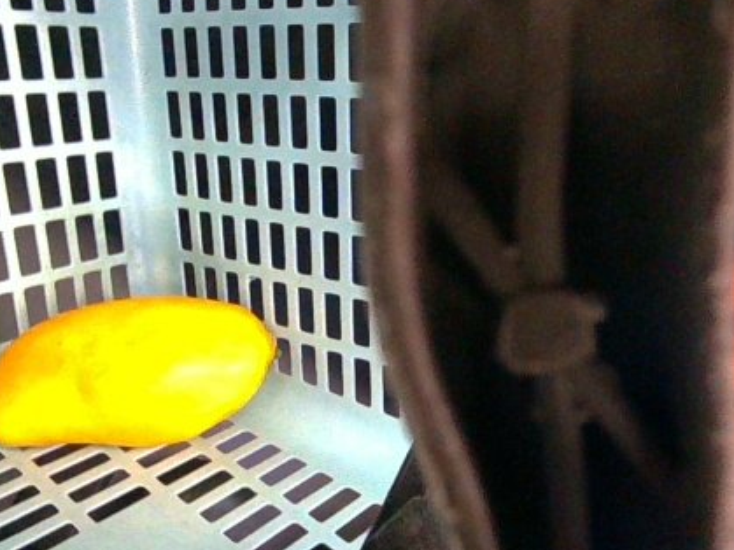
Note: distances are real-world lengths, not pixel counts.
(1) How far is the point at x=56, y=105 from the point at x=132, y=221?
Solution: 6cm
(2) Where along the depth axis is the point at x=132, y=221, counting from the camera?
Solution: 34cm
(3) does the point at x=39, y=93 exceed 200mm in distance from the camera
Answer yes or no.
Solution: yes
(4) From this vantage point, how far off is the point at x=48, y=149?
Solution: 31cm
